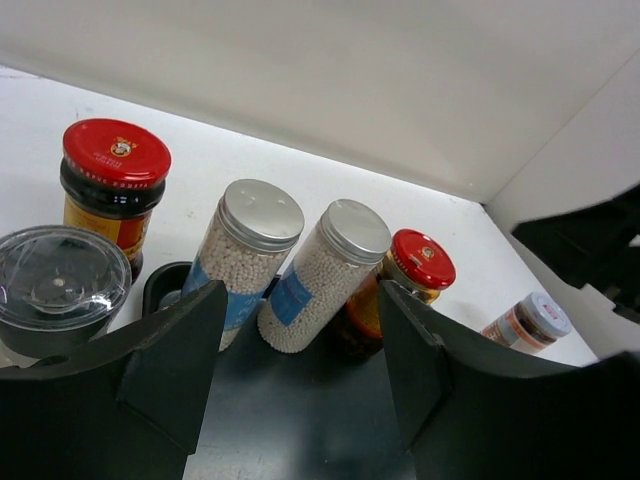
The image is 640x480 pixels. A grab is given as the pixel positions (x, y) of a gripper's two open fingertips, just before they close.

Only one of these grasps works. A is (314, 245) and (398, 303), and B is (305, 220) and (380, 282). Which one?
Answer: B

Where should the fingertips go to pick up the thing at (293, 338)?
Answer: [[303, 221], [381, 279]]

